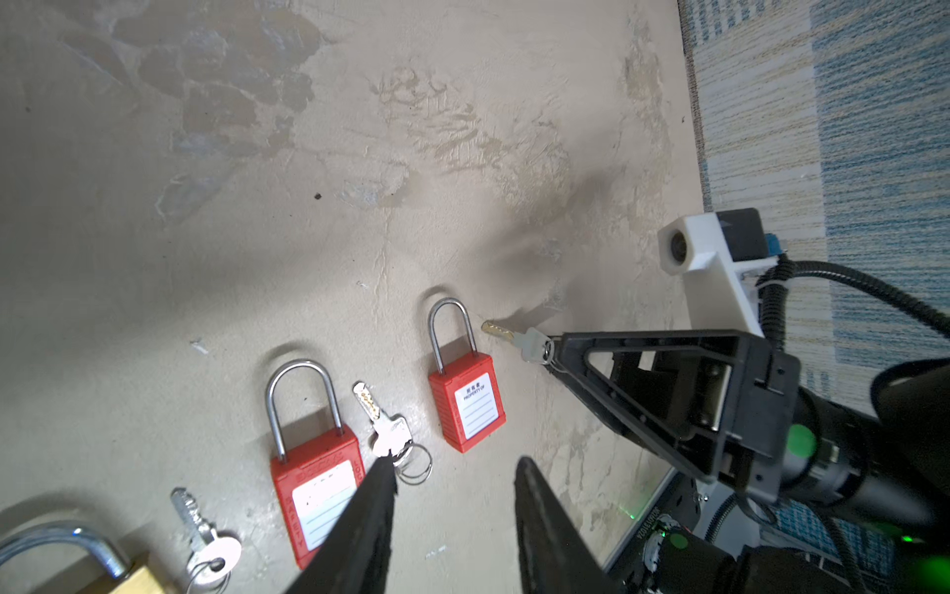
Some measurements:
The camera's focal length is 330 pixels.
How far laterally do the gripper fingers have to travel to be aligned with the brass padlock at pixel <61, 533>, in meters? 0.140 meters to the left
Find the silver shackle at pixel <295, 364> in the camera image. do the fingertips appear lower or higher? Lower
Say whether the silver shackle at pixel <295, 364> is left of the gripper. Yes
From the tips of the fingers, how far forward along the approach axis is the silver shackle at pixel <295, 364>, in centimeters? Roughly 6.8 centimeters
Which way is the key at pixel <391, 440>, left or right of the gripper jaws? Left
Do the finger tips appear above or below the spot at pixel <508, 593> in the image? Above
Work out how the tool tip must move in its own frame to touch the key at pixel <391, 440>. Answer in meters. 0.037 meters to the left; 0.075 meters down; 0.077 meters forward
